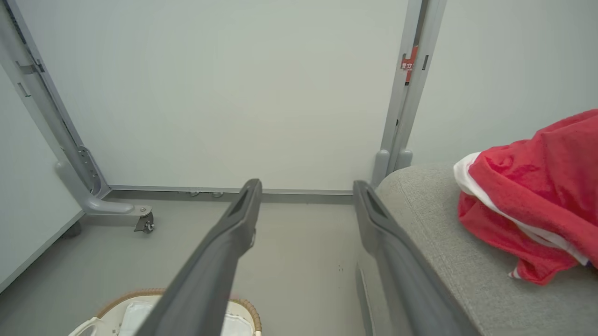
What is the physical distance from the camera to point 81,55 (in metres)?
0.615

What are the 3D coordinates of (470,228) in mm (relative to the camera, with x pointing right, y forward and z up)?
(206, 272, -53)

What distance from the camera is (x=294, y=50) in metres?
0.589

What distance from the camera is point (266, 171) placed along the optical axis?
2.611 feet

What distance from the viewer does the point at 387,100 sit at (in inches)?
25.36

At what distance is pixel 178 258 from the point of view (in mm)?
699

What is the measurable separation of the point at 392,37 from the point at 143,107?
73.2 centimetres

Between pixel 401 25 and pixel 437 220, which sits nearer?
pixel 437 220

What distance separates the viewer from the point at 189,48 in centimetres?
59.7

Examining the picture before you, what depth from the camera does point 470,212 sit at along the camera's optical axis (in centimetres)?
26.9

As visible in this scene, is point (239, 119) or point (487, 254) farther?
point (239, 119)

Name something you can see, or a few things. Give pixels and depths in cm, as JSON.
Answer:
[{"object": "clothing", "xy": [537, 187], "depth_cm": 21.6}, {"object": "seat", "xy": [444, 252], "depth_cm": 28.1}]

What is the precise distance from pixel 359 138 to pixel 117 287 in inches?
32.28

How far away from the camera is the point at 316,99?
65.3cm

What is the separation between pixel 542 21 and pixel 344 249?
0.772 metres

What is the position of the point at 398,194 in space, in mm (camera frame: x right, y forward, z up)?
(174, 403, -17)

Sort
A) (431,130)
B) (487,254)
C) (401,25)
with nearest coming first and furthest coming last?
(487,254) < (401,25) < (431,130)

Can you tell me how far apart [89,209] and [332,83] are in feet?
2.916
